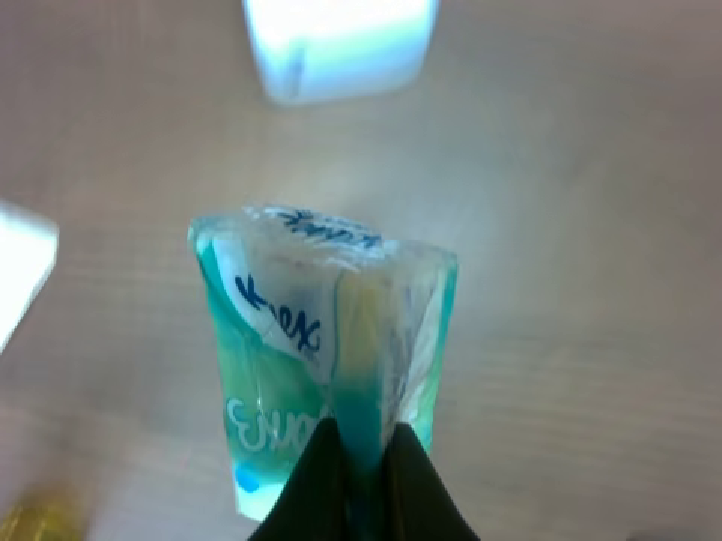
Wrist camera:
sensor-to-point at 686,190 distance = 27.1 centimeters
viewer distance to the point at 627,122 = 27.1 centimeters
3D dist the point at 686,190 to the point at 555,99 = 9.2 centimeters
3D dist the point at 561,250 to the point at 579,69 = 10.4 centimeters
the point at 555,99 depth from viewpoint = 27.1 centimeters
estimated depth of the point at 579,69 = 27.1 centimeters
